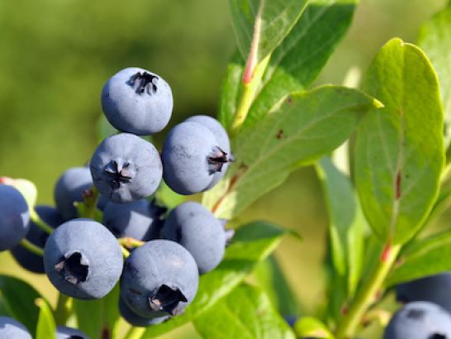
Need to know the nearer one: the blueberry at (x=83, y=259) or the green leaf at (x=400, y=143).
The blueberry.
